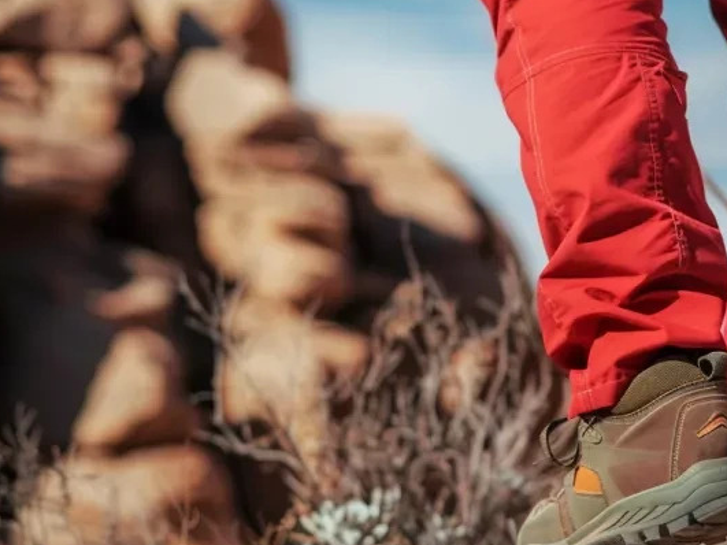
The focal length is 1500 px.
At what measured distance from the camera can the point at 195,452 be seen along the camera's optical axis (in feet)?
41.3

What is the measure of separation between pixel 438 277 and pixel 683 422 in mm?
12468

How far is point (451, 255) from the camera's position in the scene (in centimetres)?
1479

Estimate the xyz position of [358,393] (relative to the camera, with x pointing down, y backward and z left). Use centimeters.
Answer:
(29, -362, 1)

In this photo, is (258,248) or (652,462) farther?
(258,248)

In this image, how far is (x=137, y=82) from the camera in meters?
16.3

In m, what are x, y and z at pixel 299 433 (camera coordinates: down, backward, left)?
(0.43, -4.01, 0.17)

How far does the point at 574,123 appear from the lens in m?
1.70

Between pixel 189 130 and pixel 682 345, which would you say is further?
pixel 189 130

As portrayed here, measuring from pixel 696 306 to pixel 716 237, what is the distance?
0.30 feet

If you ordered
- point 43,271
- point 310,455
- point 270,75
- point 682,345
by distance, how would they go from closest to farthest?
1. point 682,345
2. point 310,455
3. point 43,271
4. point 270,75

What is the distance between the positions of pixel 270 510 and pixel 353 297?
34.8 ft

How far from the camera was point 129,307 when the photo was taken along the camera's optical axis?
13.8 metres

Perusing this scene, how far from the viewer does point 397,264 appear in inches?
602

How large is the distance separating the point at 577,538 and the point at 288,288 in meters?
12.1

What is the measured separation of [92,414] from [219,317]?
31.1 ft

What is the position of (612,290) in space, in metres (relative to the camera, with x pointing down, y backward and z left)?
(0.02, -1.67, -0.28)

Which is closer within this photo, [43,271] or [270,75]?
[43,271]

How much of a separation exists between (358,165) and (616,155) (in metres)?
14.8

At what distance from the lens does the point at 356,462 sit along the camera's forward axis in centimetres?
344

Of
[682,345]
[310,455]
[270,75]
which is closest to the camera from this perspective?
[682,345]

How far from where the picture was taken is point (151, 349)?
1342 centimetres

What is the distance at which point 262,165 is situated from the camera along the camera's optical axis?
15.2 metres
